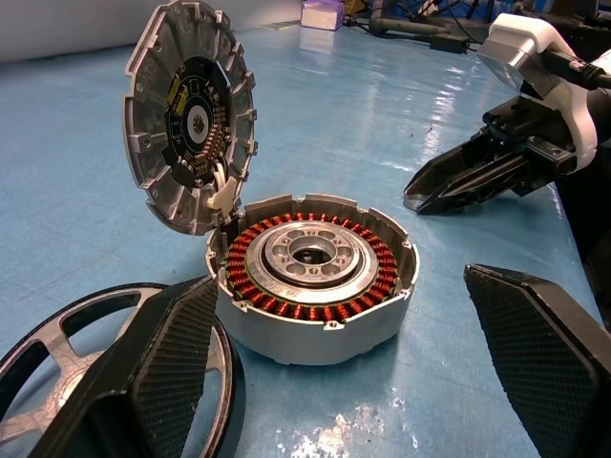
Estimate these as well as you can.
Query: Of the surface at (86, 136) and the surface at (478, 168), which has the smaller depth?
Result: the surface at (478, 168)
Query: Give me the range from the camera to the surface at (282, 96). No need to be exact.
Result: about 456 mm
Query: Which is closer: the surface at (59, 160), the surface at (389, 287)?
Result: the surface at (389, 287)
